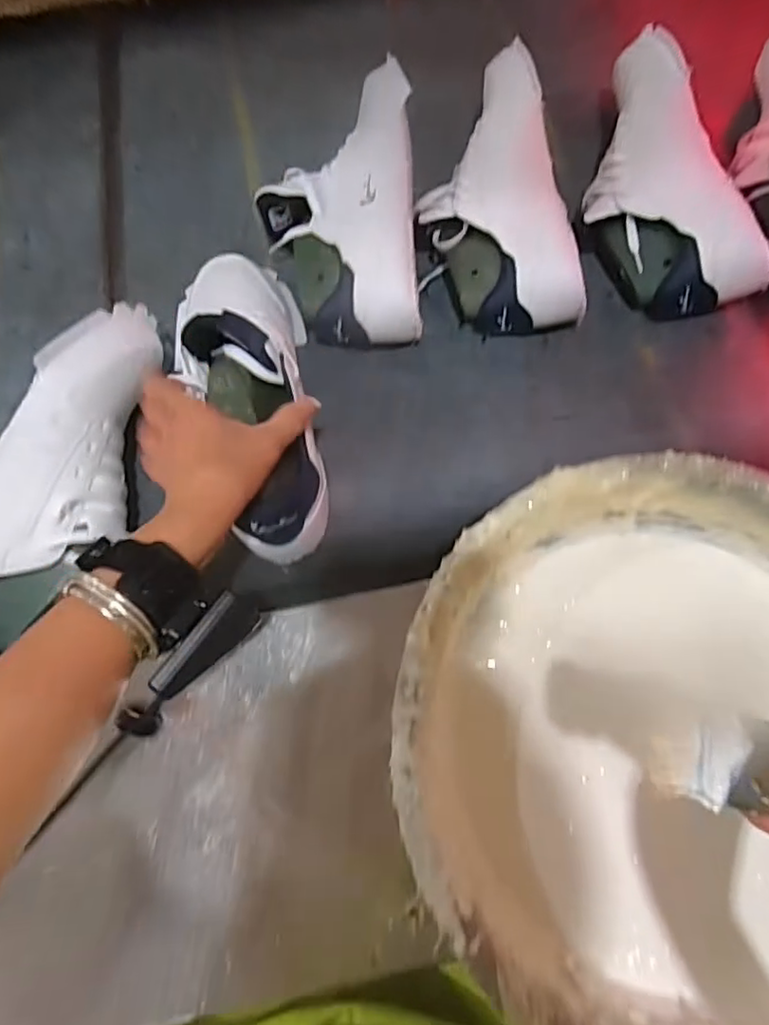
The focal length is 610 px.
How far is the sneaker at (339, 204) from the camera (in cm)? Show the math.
Edges: (387, 54), (400, 345)
Actual size across the line of sight ≈ 26.9 cm
Apparent size = sqrt((400 - 387)^2 + (345 - 54)^2) = 291 px
Depth = focal length * actual size / apparent size = 610 * 26.9 / 291 = 56.4 cm
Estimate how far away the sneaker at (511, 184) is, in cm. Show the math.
Edges: (495, 54), (556, 329)
Actual size across the line of sight ≈ 25.9 cm
Apparent size = sqrt((556 - 495)^2 + (329 - 54)^2) = 282 px
Depth = focal length * actual size / apparent size = 610 * 25.9 / 282 = 56.0 cm
